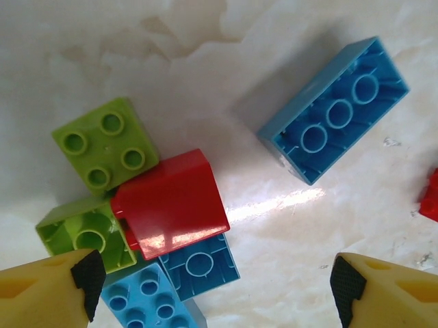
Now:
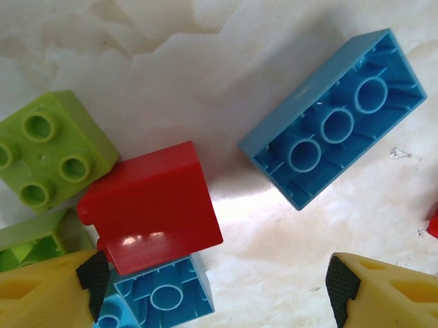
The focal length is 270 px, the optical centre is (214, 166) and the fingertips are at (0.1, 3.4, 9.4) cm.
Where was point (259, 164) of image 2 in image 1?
[278, 145]
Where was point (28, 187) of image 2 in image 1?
[93, 171]
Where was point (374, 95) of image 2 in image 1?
[367, 89]
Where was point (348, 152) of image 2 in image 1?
[348, 136]
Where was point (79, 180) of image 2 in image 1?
[136, 168]
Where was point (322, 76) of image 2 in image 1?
[325, 75]
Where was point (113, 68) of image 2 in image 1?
[156, 70]
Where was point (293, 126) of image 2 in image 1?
[303, 114]
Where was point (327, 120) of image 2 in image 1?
[331, 109]
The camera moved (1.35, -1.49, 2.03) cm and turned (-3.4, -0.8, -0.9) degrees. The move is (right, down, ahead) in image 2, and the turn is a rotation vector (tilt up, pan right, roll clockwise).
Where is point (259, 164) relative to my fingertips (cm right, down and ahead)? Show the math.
Same point in image 1: (278, 145)
Lens distortion: small
Without the rotation = (278, 145) rotated by (3.4, 0.8, 0.9) degrees = (283, 130)
Parallax in y = 130 - 164 = -34 px
Pixels from centre = 130 - 166 = -36 px
Depth = (focal length * move down - pixels from centre * move ahead) / parallax = (270 * (-1.49) - (-36) * 2.03) / (-34) = (-402.3 - (-73.08)) / (-34) = -329.22 / (-34) = 9.7 cm
Right of the camera = (x - centre x) * depth / focal length = (259 - 214) * 9.7 / 270 = 1.6 cm
Down from the camera = (y - centre y) * depth / focal length = (164 - 166) * 9.7 / 270 = -0.1 cm
From the fingertips = (right, down, depth) - fingertips = (1.6, -0.1, 9.7) - (0.1, 3.4, 9.4) = (1.5, -3.5, 0.3) cm
Would closing now pinch that exact spot? no
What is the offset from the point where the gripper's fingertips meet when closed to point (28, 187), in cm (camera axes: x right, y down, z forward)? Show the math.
Same point in image 1: (93, 171)
Lens distortion: small
Without the rotation = (93, 171) rotated by (3.4, 0.8, 0.9) degrees = (97, 153)
Parallax in x = 97 - 28 = 69 px
Pixels from centre = 97 - 214 = -117 px
Depth = (focal length * move right - pixels from centre * move ahead) / parallax = (270 * 1.35 - (-117) * 2.03) / 69 = (364.5 - (-237.51)) / 69 = 602.01 / 69 = 8.7 cm
Right of the camera = (x - centre x) * depth / focal length = (28 - 214) * 8.7 / 270 = -6.0 cm
Down from the camera = (y - centre y) * depth / focal length = (187 - 166) * 8.7 / 270 = 0.7 cm
From the fingertips = (right, down, depth) - fingertips = (-6.0, 0.7, 8.7) - (0.1, 3.4, 9.4) = (-6.1, -2.7, -0.7) cm
Would closing now pinch that exact spot? no
